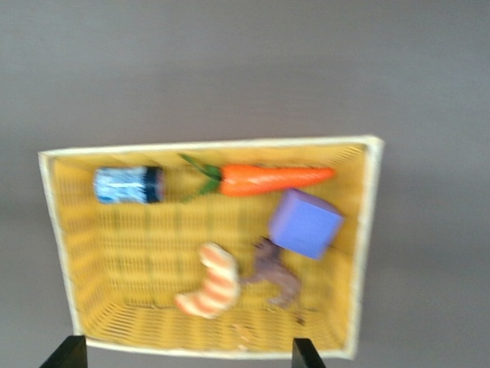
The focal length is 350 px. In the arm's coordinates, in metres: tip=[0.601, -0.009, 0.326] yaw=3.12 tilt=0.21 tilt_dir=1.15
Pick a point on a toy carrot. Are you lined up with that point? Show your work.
Toy carrot: at (230, 180)
Going straight down, the gripper lands at: (223, 197)
Offset right in the image: about 0.010 m
Offset up in the image: about 0.022 m
Image right, in the arm's axes = (cos(yaw), sin(yaw)) = (cos(3.12), sin(3.12)) = (-1.000, 0.022)
Image up, in the arm's axes = (-sin(yaw), cos(yaw)) = (-0.022, -1.000)
Move = offset right * image right + offset up * image up = 0.010 * (-1.000, 0.022) + 0.022 * (-0.022, -1.000) = (-0.010, -0.022) m
Target = tip + move = (0.601, -0.009) + (-0.010, -0.022) = (0.591, -0.031) m
Length of the move = sqrt((-0.010)^2 + (-0.022)^2) = 0.024 m
Lined up (within 0.02 m)? 0.024 >= 0.02, so no
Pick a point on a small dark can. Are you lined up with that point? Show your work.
Small dark can: at (117, 184)
Going straight down, the gripper lands at: (223, 197)
Offset right in the image: about -0.129 m
Offset up in the image: about 0.018 m
Image right, in the arm's axes = (cos(yaw), sin(yaw)) = (cos(3.12), sin(3.12)) = (-1.000, 0.022)
Image up, in the arm's axes = (-sin(yaw), cos(yaw)) = (-0.022, -1.000)
Move = offset right * image right + offset up * image up = -0.129 * (-1.000, 0.022) + 0.018 * (-0.022, -1.000) = (0.129, -0.021) m
Target = tip + move = (0.601, -0.009) + (0.129, -0.021) = (0.730, -0.030) m
Length of the move = sqrt(0.129^2 + (-0.021)^2) = 0.131 m
Lined up (within 0.02 m)? 0.131 >= 0.02, so no
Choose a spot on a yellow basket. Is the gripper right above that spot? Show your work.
Yellow basket: at (128, 255)
Going straight down, the gripper lands at: (223, 197)
Offset right in the image: about -0.141 m
Offset up in the image: about -0.098 m
Image right, in the arm's axes = (cos(yaw), sin(yaw)) = (cos(3.12), sin(3.12)) = (-1.000, 0.022)
Image up, in the arm's axes = (-sin(yaw), cos(yaw)) = (-0.022, -1.000)
Move = offset right * image right + offset up * image up = -0.141 * (-1.000, 0.022) + (-0.098) * (-0.022, -1.000) = (0.143, 0.095) m
Target = tip + move = (0.601, -0.009) + (0.143, 0.095) = (0.744, 0.086) m
Length of the move = sqrt(0.143^2 + 0.095^2) = 0.172 m
Lined up (within 0.02 m)? 0.172 >= 0.02, so no
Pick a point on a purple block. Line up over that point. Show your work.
Purple block: at (306, 221)
Going straight down, the gripper lands at: (223, 197)
Offset right in the image: about 0.099 m
Offset up in the image: about -0.024 m
Image right, in the arm's axes = (cos(yaw), sin(yaw)) = (cos(3.12), sin(3.12)) = (-1.000, 0.022)
Image up, in the arm's axes = (-sin(yaw), cos(yaw)) = (-0.022, -1.000)
Move = offset right * image right + offset up * image up = 0.099 * (-1.000, 0.022) + (-0.024) * (-0.022, -1.000) = (-0.098, 0.026) m
Target = tip + move = (0.601, -0.009) + (-0.098, 0.026) = (0.503, 0.017) m
Length of the move = sqrt((-0.098)^2 + 0.026^2) = 0.101 m
Lined up before the move (within 0.02 m)? 0.101 >= 0.02, so no
